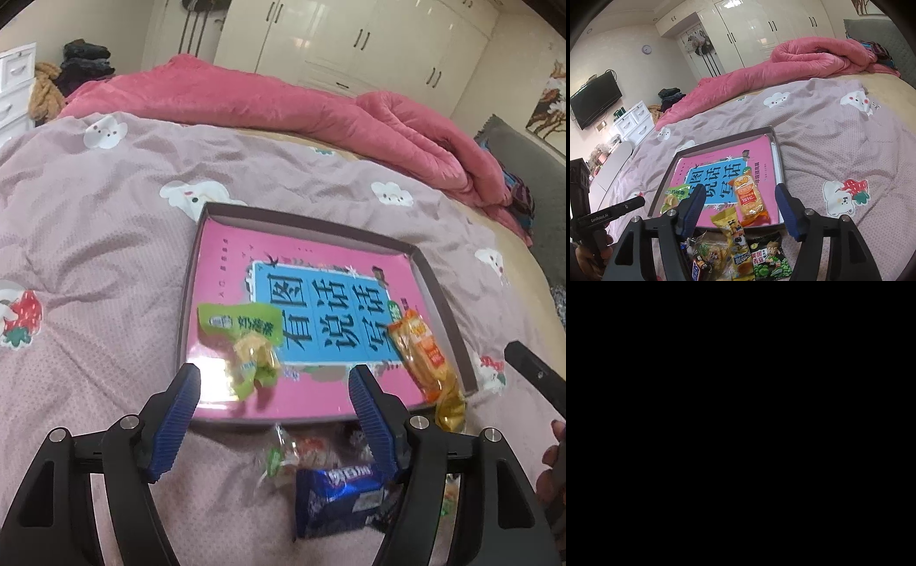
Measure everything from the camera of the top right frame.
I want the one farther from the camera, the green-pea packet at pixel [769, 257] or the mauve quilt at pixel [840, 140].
The mauve quilt
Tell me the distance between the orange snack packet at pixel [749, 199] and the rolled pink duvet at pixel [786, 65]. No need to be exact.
Roughly 70 cm
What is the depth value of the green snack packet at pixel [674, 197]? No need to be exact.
Roughly 26 cm
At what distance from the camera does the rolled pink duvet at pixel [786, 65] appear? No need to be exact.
Roughly 58 cm
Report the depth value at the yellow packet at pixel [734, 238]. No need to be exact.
Roughly 14 cm
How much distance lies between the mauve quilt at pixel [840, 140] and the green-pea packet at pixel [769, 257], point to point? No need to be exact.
Roughly 25 cm
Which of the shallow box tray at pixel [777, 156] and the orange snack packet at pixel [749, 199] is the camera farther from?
The shallow box tray
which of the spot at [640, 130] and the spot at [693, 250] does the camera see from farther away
The spot at [640, 130]
